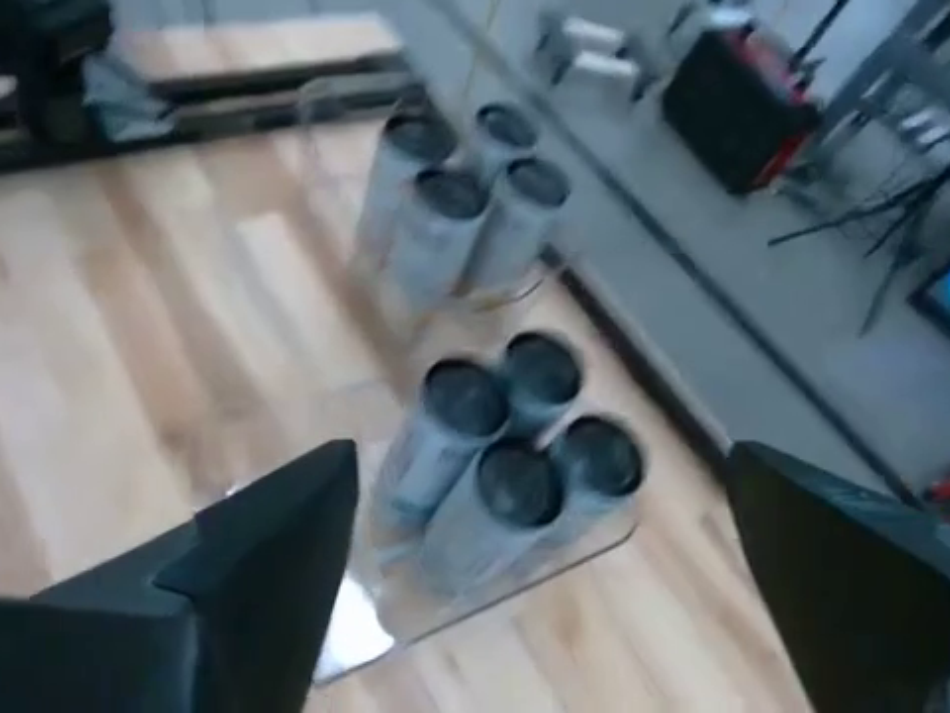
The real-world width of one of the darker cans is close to 2.0 in.
